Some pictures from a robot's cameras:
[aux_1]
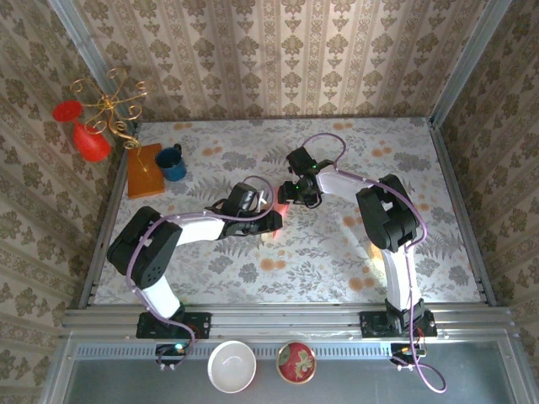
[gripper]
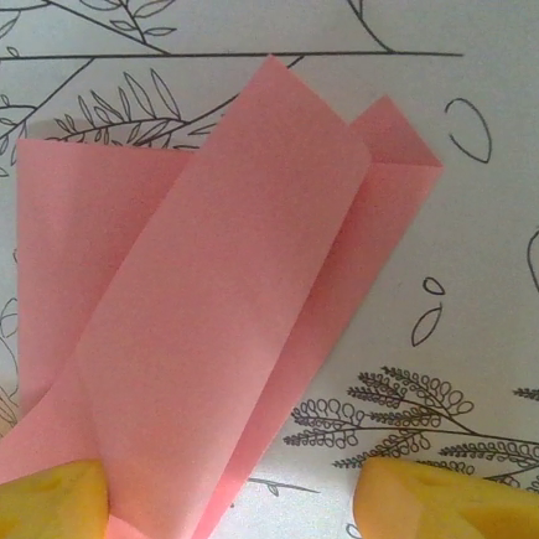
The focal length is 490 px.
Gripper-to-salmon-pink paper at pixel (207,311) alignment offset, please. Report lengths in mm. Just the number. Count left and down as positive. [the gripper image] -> 6, -33
